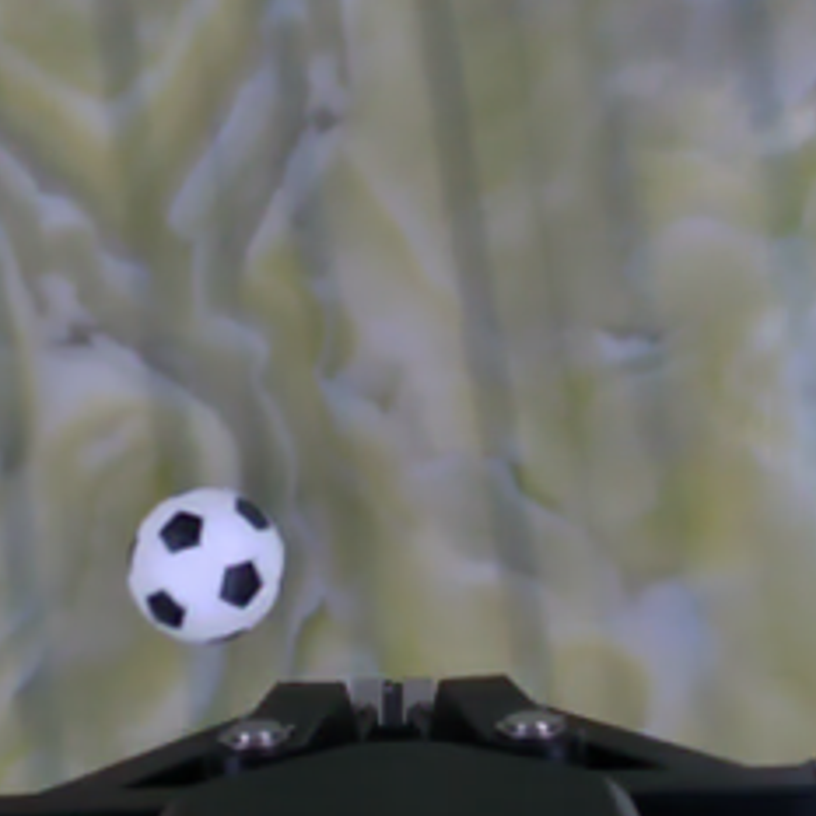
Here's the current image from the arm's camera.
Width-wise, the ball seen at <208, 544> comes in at 34 mm.
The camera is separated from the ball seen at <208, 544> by 353 mm.
